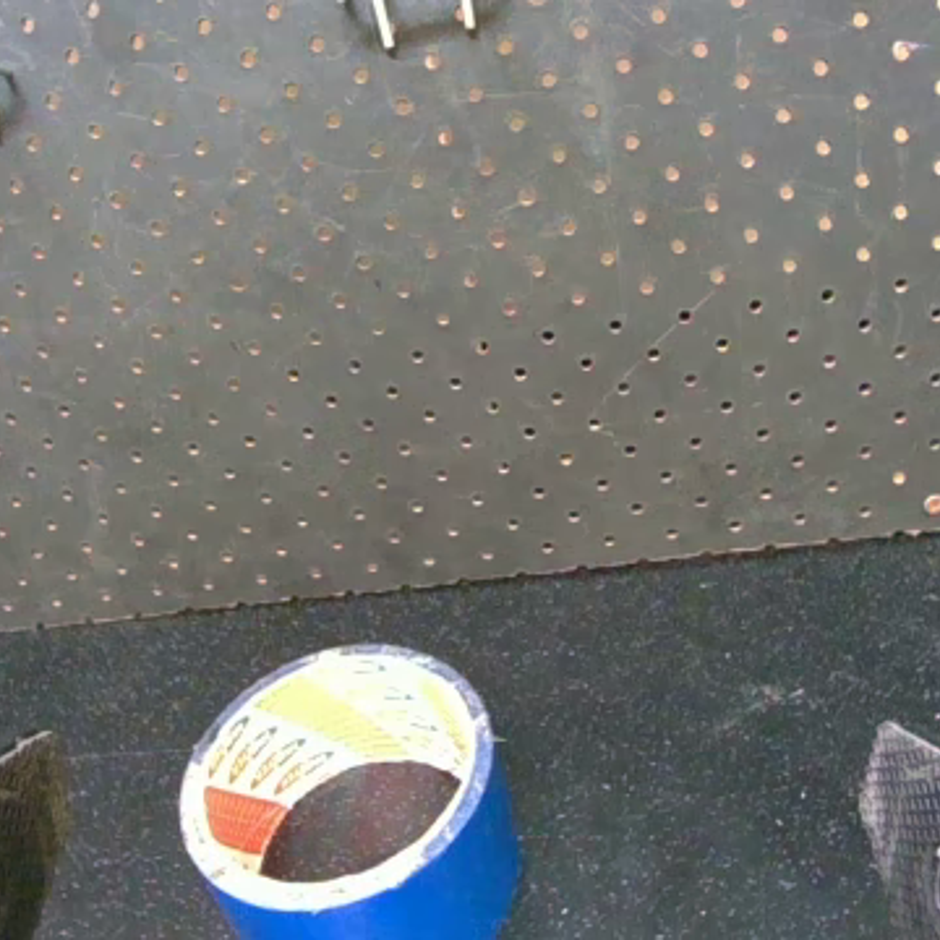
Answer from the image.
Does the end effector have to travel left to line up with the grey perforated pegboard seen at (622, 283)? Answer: Nope.
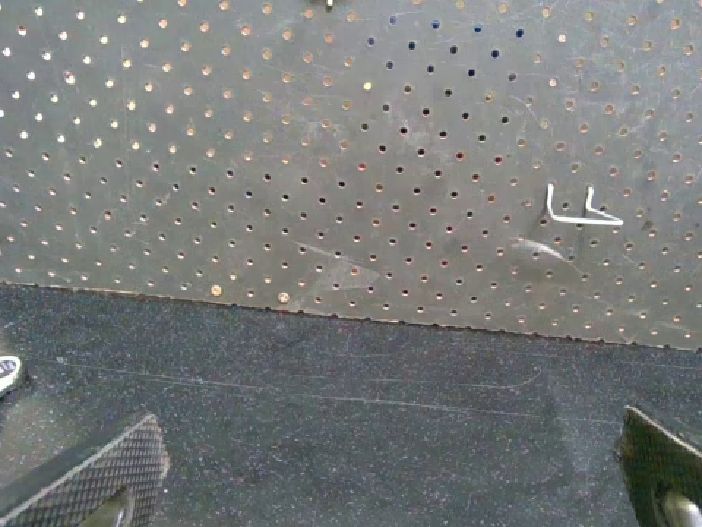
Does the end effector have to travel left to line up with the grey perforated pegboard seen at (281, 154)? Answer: Yep.
